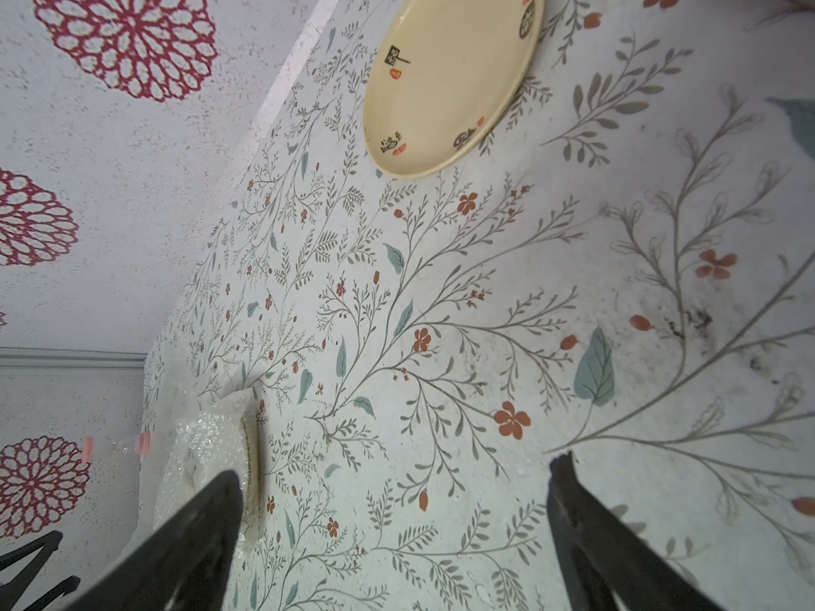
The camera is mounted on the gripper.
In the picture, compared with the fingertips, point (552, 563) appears lower.
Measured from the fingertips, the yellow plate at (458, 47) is 27.6 centimeters away.
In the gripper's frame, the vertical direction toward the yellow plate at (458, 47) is up.
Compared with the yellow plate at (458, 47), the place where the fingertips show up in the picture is lower.
